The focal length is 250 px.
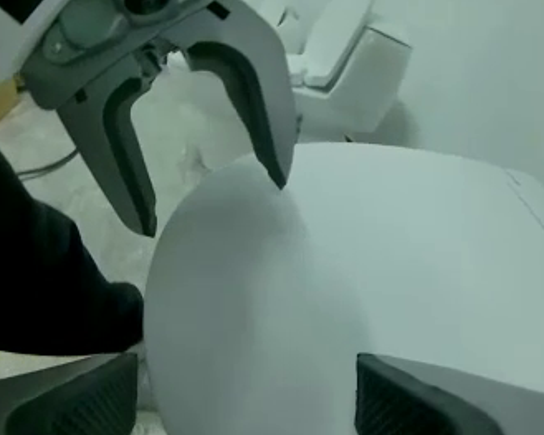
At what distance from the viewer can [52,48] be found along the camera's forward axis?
0.234 ft

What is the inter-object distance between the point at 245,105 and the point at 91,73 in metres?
0.077

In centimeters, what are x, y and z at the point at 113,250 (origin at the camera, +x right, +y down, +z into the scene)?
(-44.7, 9.0, 62.1)

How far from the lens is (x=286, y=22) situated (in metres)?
1.302

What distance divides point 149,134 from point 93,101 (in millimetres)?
1063

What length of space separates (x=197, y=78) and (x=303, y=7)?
120.2 cm

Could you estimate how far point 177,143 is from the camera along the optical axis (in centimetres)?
98.6

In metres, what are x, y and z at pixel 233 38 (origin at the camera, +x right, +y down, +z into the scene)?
(-0.016, -0.085, 0.105)

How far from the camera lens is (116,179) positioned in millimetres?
113

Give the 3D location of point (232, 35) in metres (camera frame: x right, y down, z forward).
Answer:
(-0.017, -0.087, 0.105)

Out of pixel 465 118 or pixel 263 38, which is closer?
pixel 263 38

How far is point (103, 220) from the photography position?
2.226 ft

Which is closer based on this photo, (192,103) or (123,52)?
(123,52)

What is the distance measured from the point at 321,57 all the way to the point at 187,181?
1.993 ft

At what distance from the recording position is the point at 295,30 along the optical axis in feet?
4.344

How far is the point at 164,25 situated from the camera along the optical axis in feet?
0.295

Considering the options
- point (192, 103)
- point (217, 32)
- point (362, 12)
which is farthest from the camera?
point (192, 103)

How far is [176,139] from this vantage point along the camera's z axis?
1003 mm

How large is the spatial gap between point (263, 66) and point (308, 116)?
67.6 centimetres

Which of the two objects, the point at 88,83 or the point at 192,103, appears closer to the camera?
the point at 88,83

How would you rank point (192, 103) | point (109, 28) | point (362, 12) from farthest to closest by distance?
point (192, 103) > point (362, 12) > point (109, 28)

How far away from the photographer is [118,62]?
0.092 metres
